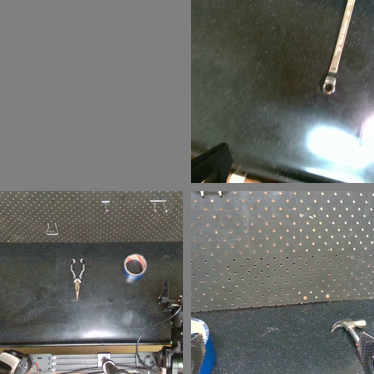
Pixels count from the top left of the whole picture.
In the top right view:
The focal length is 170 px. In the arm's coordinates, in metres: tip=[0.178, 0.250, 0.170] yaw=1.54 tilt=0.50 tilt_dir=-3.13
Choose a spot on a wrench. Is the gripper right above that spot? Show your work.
Wrench: pixel (339, 48)
Spot straight below the gripper: (315, 117)
Gap right in the image: about 0.037 m
Gap up in the image: about 0.108 m
Image right, in the arm's axes = (cos(yaw), sin(yaw)) = (cos(1.54), sin(1.54)) = (0.031, 1.000)
Image up, in the arm's axes = (-sin(yaw), cos(yaw)) = (-1.000, 0.031)
Move = gap right * image right + gap up * image up = 0.037 * (0.031, 1.000) + 0.108 * (-1.000, 0.031) = (-0.107, 0.040) m
Target = tip + move = (0.178, 0.250) + (-0.107, 0.040) = (0.071, 0.290) m
Distance to move = sqrt((-0.107)^2 + 0.040^2) = 0.114 m
Lined up (within 0.02 m)? 0.114 >= 0.02, so no
